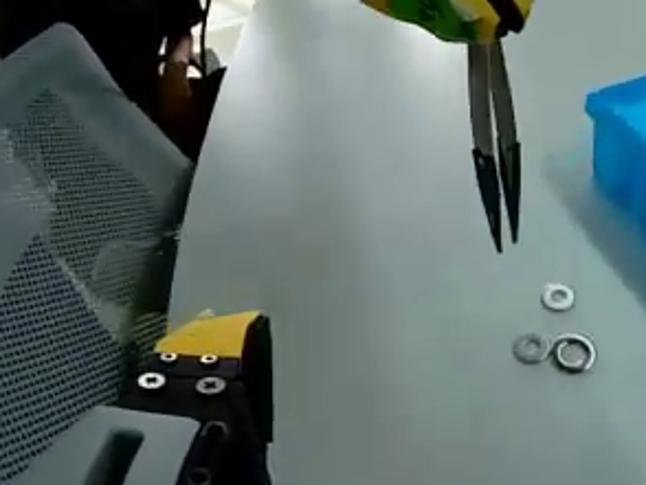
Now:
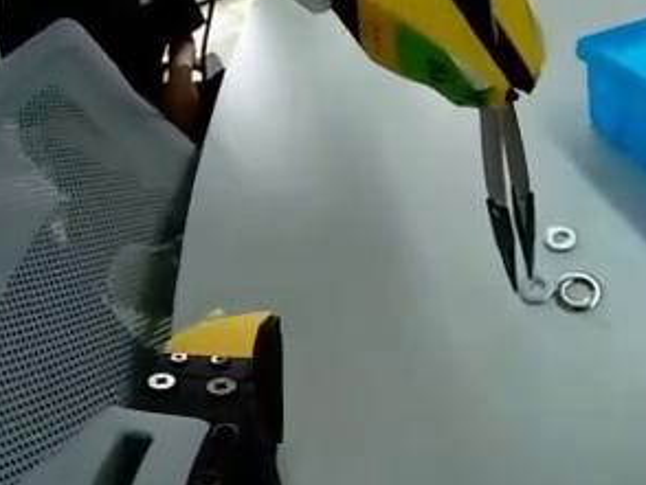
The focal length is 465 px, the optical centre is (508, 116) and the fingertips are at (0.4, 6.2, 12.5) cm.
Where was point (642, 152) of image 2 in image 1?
[644, 214]
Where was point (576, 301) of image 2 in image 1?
[571, 363]
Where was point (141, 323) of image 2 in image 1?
[132, 335]
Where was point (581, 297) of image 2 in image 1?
[575, 359]
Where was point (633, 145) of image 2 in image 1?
[635, 206]
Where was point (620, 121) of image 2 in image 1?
[623, 181]
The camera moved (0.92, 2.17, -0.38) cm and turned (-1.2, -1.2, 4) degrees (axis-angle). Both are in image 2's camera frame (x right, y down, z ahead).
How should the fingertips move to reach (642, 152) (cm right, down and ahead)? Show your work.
In image 1: (644, 214)
Lens distortion: too large to triangulate
Depth ≈ 23.5 cm
Right of the camera ≈ 7.0 cm
Down from the camera ≈ 1.9 cm
Offset = (right, down, depth) − fingertips = (7.0, 1.9, 23.5) − (0.4, 6.2, 12.5) = (6.6, -4.3, 11.0) cm
Between the fingers? no
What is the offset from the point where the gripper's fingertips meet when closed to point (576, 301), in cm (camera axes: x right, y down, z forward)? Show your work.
In image 1: (571, 363)
Lens distortion: too large to triangulate
Depth ≈ 17.7 cm
Right of the camera ≈ 2.8 cm
Down from the camera ≈ 7.6 cm
Offset = (right, down, depth) − fingertips = (2.8, 7.6, 17.7) − (0.4, 6.2, 12.5) = (2.4, 1.4, 5.2) cm
Between the fingers? no
